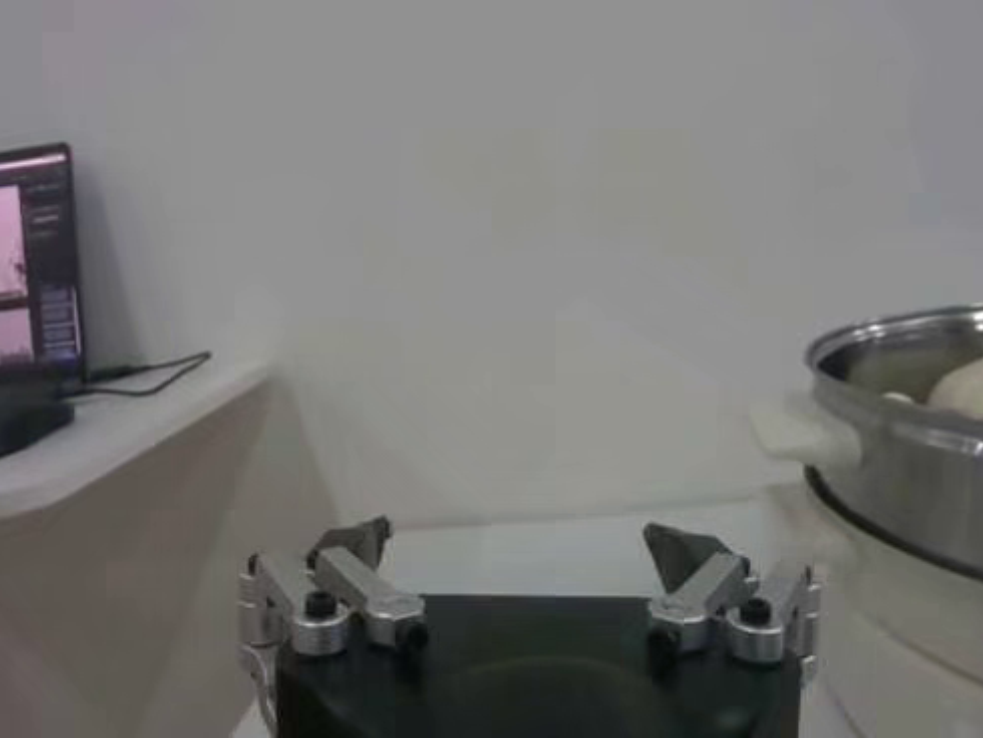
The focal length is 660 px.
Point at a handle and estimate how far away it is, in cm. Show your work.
Pixel: (801, 434)
Opposite edges: (751, 418), (859, 440)
Apparent span = √((859 − 751)² + (440 − 418)²) = 110 px
Actual span ≈ 6.1 cm
Depth = focal length × actual span / apparent span = 660 × 6.1 / 110 = 36.6 cm
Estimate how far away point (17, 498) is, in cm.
39.2
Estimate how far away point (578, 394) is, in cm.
70.2
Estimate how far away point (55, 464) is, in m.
0.434
